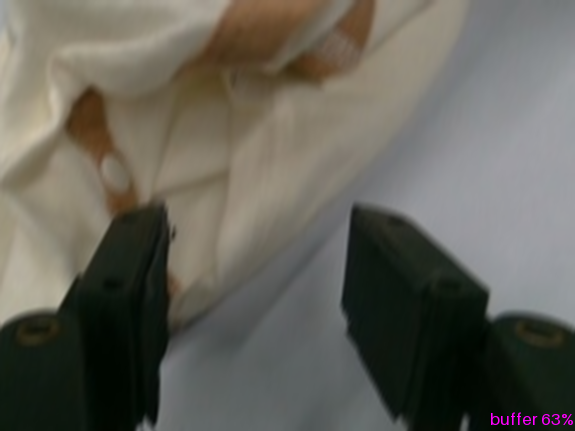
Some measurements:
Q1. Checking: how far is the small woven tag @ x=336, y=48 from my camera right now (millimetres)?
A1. 109

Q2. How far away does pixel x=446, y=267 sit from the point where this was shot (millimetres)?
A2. 78

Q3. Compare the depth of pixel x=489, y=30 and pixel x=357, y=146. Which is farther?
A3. pixel x=489, y=30

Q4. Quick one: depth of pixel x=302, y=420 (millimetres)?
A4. 108

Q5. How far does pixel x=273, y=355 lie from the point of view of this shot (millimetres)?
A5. 115

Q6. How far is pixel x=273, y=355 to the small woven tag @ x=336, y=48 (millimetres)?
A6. 66

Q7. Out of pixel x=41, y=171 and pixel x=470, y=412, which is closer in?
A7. pixel x=470, y=412

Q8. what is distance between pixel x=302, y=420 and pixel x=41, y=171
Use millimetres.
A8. 74

